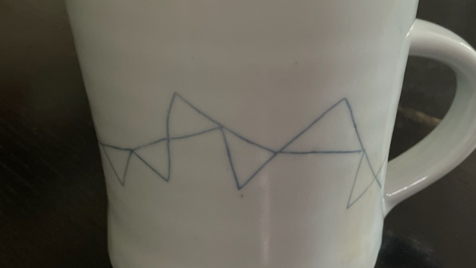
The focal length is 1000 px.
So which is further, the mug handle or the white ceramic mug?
the mug handle
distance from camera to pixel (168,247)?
around 23.1cm
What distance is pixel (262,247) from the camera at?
around 22.8cm
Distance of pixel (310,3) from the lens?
around 20.0cm
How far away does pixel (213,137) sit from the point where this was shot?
around 21.1cm
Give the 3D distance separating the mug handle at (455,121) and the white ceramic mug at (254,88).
around 7.3cm
